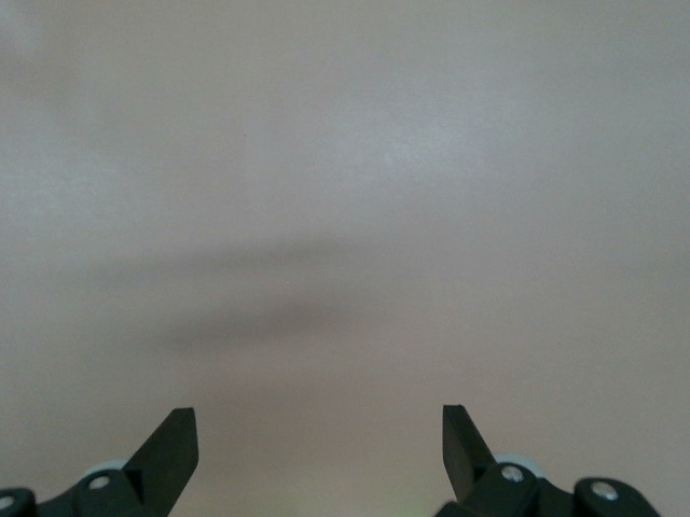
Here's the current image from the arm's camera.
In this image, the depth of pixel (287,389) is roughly 64.7 cm.
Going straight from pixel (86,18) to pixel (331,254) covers 46.1 cm.
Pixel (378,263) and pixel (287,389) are 24.3 cm apart.
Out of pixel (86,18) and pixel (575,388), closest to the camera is pixel (86,18).
